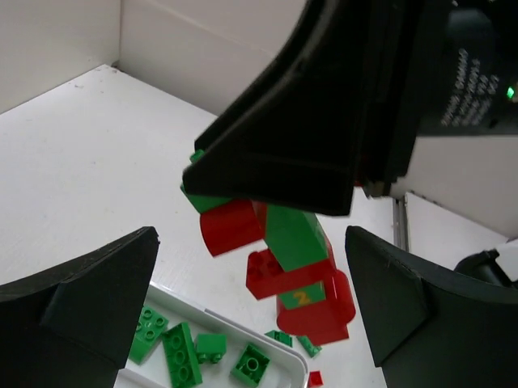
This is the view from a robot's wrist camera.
Measured against the claw, the tray at x=288, y=371 lies right.
The small green brick at x=248, y=371 is located 10 inches from the end effector's fingertips.
The green lego at x=179, y=347 sits 10 inches from the gripper's fingertips.
